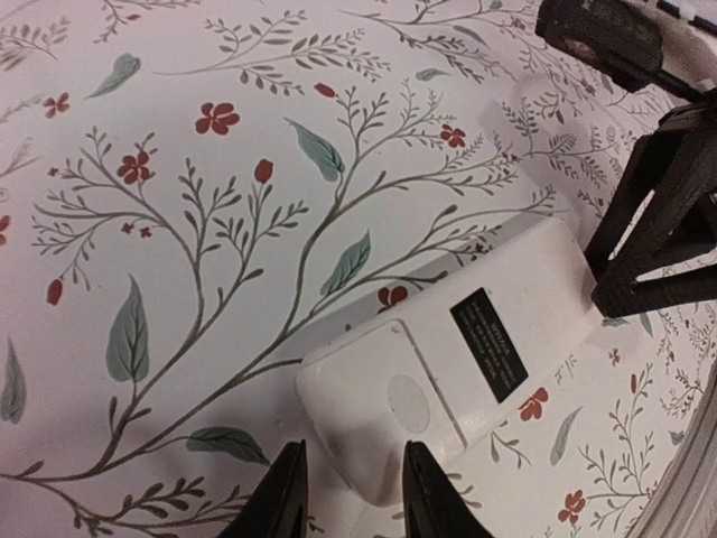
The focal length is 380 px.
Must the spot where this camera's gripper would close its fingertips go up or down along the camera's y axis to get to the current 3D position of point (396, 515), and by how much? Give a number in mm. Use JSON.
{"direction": "down", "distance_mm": 33}

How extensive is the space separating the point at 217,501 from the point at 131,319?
2.40 inches

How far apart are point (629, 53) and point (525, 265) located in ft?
0.305

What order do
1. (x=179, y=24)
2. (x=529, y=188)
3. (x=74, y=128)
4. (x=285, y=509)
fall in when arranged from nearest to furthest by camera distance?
1. (x=285, y=509)
2. (x=74, y=128)
3. (x=179, y=24)
4. (x=529, y=188)

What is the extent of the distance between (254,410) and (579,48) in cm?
18.3

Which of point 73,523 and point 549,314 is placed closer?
point 73,523

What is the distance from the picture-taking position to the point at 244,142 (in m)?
0.132

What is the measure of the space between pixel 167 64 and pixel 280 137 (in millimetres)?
60

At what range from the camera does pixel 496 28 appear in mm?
221

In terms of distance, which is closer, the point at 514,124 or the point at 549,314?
the point at 549,314

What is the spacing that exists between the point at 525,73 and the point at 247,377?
23.9 cm

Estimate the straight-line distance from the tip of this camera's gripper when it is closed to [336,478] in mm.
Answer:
23

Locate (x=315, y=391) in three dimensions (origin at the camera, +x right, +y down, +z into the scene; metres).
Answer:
(-0.011, 0.035, 0.099)

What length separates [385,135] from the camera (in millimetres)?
154

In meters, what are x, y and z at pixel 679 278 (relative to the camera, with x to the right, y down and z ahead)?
(0.128, 0.006, 0.114)

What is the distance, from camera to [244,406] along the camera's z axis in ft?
0.349

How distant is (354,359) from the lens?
0.340ft

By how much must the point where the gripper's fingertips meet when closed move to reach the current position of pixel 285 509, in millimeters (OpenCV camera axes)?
(-14, -5, -29)

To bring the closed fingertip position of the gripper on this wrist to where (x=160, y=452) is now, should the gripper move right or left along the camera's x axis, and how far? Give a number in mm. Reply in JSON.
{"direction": "left", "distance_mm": 58}

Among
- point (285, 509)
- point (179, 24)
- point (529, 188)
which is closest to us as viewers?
point (285, 509)

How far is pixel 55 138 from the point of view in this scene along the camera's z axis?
0.107 meters

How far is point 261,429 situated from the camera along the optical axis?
0.106 meters

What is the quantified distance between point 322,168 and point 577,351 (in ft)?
0.467

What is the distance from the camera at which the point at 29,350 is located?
87 millimetres

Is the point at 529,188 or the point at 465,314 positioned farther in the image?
the point at 529,188

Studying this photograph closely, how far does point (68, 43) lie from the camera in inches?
4.61

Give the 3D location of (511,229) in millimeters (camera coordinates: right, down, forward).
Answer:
(71, -15, 163)
